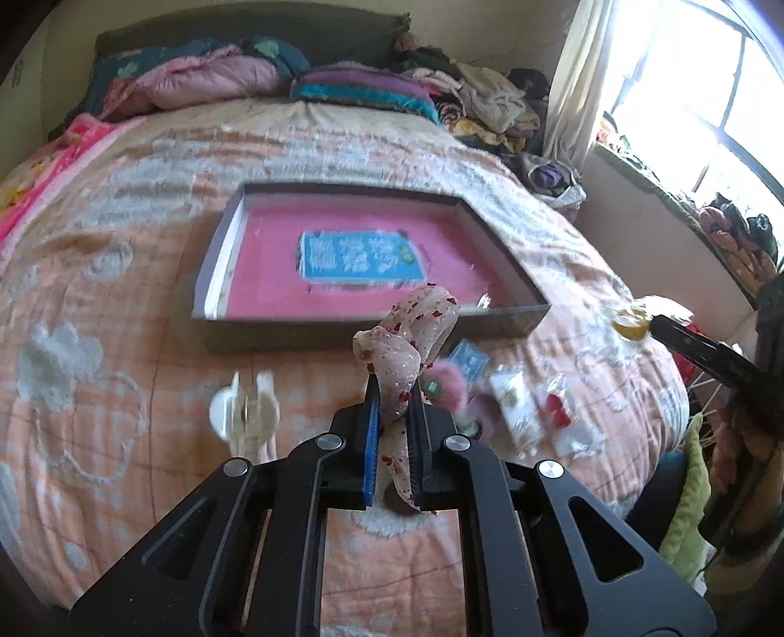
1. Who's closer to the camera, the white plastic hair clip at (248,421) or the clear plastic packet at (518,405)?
white plastic hair clip
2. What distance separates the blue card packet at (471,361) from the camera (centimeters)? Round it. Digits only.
22
